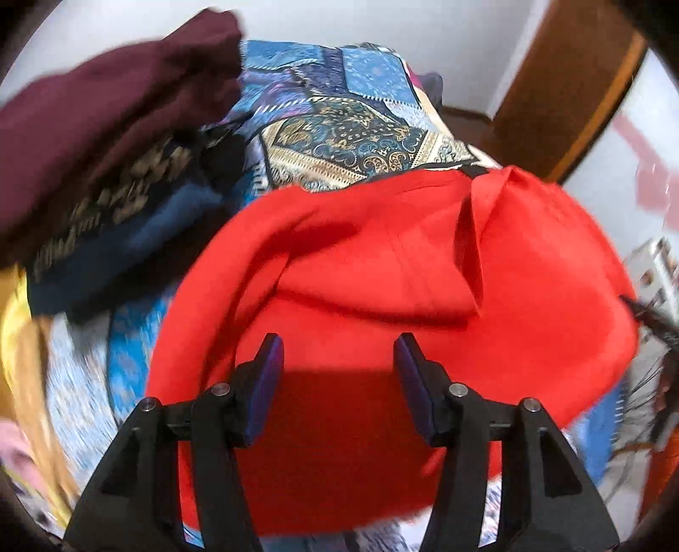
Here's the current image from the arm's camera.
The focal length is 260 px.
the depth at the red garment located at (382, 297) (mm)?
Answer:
Roughly 127 millimeters.
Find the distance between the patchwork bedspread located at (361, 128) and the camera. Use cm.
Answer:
Estimated at 25.7 centimeters.
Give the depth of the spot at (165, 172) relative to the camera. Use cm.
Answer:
About 14.2 centimeters.
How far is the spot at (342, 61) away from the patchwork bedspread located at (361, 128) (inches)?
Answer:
Looks like 15.3 inches.
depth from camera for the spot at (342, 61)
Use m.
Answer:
It's 0.455 meters away.
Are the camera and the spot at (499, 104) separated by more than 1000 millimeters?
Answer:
yes
